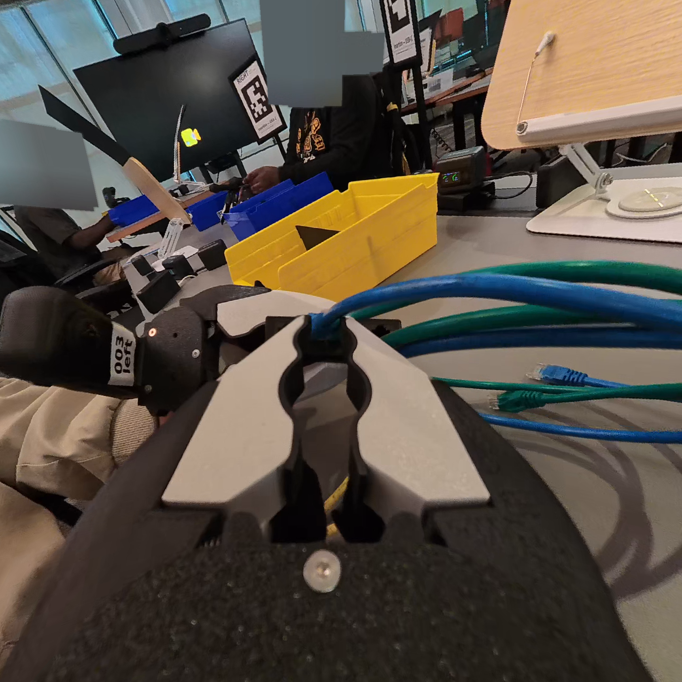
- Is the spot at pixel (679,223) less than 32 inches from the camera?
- yes
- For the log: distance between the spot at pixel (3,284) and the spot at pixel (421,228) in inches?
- 58.6 inches
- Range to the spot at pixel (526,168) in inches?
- 100.0 inches
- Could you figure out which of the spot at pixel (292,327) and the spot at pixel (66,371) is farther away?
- the spot at pixel (66,371)
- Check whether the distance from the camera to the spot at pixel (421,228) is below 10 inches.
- no
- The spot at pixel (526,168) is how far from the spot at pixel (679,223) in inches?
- 105.9 inches
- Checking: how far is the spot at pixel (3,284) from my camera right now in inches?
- 43.9 inches
